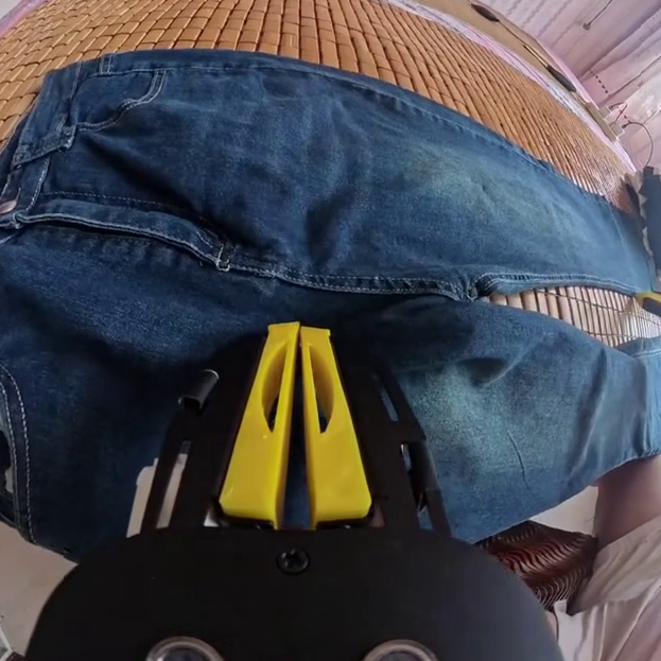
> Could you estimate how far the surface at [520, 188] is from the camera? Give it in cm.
38.9 centimeters.
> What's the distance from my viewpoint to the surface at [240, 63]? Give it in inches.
10.2 inches.
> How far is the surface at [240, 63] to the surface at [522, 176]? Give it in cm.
45.8 centimeters.
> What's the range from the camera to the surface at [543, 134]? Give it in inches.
21.8 inches.
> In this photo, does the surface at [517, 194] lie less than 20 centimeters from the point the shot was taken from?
Nope.
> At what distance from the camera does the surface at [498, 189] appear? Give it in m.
0.358 meters.
